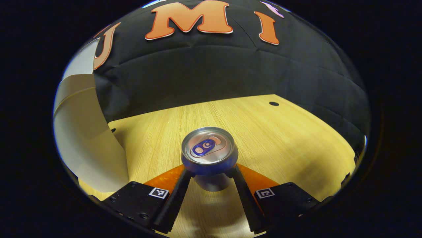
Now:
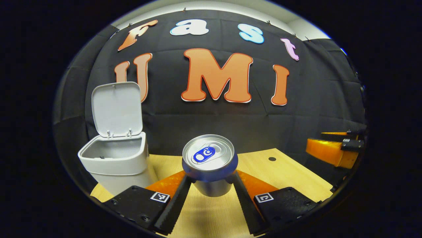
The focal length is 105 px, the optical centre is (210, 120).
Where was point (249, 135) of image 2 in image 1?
[238, 72]
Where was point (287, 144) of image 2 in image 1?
[287, 92]
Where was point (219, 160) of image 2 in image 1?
moved
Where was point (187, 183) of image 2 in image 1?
on the gripper
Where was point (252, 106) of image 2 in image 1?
[235, 38]
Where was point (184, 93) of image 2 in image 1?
[149, 34]
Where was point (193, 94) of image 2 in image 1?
[159, 32]
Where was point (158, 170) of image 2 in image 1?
[129, 132]
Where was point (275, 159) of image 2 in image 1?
[277, 104]
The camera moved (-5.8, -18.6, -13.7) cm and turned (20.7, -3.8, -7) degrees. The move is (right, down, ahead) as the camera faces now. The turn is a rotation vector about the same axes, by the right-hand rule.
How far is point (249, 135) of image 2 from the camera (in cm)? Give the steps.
Same point in image 1: (238, 72)
Lens distortion: too large to triangulate
Depth by eye ≈ 67.0 cm
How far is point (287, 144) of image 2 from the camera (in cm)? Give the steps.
Same point in image 1: (287, 92)
Lens distortion: too large to triangulate
Depth by eye ≈ 74.2 cm
